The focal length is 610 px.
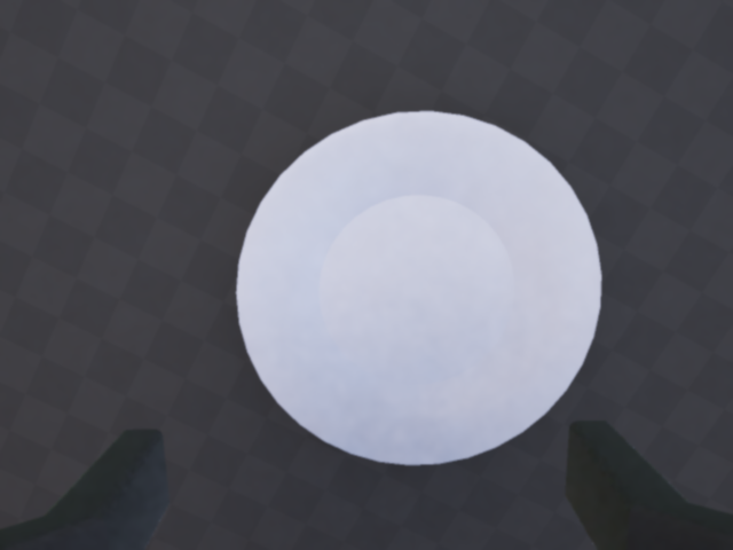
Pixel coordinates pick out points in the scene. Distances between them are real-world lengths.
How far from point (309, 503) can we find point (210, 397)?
0.069 m

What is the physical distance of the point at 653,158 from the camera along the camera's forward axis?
0.823 feet

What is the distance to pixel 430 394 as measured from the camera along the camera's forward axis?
0.267 m

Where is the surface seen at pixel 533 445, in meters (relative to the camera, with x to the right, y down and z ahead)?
(0.077, 0.078, 0.279)

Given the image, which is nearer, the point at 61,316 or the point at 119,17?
the point at 119,17

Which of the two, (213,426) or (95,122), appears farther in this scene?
(213,426)

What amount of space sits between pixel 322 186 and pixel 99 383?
0.136m

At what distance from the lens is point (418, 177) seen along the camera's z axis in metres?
0.244

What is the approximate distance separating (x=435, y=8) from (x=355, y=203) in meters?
0.082

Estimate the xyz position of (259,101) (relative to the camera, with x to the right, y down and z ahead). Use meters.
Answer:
(-0.043, -0.070, 0.246)

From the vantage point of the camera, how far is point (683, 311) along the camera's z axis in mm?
265

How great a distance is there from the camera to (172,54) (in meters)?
0.242

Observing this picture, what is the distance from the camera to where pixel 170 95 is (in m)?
0.245

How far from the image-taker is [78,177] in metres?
0.252

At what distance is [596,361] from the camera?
270 millimetres

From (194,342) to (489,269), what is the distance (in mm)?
133
